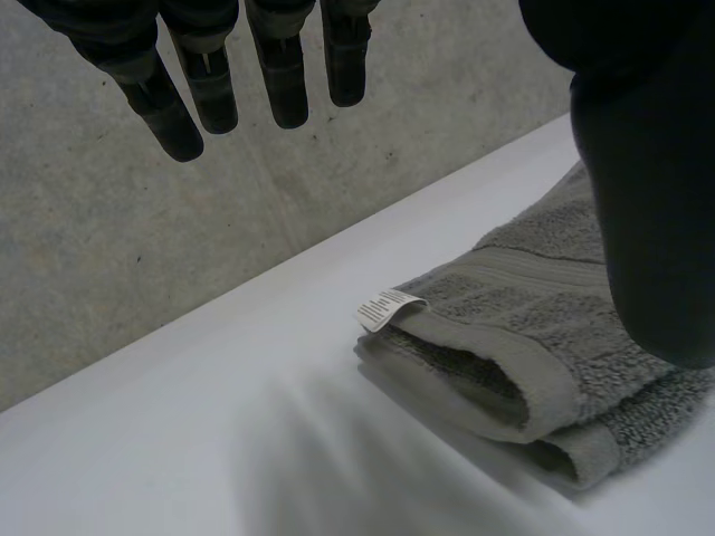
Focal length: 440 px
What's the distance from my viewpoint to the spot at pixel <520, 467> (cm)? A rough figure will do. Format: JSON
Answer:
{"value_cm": 25}
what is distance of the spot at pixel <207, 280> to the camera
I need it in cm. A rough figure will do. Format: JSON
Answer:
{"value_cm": 64}
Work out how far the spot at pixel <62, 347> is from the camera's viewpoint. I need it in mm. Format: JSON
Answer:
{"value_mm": 579}
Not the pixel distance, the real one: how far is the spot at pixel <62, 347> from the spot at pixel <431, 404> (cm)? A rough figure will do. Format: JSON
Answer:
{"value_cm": 52}
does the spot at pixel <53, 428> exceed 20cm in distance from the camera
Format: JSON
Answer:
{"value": true}
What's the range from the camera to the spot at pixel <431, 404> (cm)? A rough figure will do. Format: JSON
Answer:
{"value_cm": 30}
